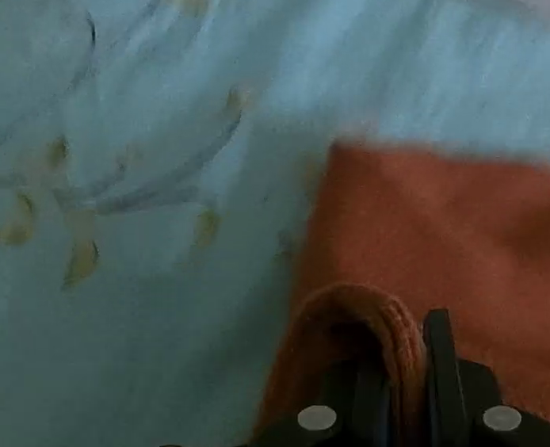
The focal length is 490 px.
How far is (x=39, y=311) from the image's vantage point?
14.7cm

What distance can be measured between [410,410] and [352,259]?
0.07 meters

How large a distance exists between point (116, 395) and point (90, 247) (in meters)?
0.05

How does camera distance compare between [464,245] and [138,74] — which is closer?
[464,245]

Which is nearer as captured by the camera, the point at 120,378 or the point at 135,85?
the point at 120,378

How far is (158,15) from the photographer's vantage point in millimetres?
216

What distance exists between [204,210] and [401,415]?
0.11 meters

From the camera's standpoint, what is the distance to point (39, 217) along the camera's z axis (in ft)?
0.53

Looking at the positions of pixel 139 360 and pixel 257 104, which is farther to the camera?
pixel 257 104

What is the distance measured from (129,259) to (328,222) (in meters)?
0.07

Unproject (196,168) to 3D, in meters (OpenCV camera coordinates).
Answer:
(-0.030, -0.020, 0.182)

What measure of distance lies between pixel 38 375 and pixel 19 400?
0.035 feet

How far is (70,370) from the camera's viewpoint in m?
0.14

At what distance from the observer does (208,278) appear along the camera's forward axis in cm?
16.2

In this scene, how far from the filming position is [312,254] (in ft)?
0.52

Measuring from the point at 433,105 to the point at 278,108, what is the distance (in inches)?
3.02

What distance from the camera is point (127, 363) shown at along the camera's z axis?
0.14 m

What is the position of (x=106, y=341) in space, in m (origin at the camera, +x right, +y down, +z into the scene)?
(-0.055, 0.036, 0.146)

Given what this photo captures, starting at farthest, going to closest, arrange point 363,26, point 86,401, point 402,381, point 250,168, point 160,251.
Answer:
point 363,26, point 250,168, point 160,251, point 86,401, point 402,381

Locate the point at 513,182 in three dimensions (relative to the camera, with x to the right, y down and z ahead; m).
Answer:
(0.102, -0.017, 0.192)

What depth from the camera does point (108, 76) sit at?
0.20 meters

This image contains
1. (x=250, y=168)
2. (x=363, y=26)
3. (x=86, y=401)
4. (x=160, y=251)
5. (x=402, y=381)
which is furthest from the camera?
(x=363, y=26)

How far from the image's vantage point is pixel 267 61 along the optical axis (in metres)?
0.21
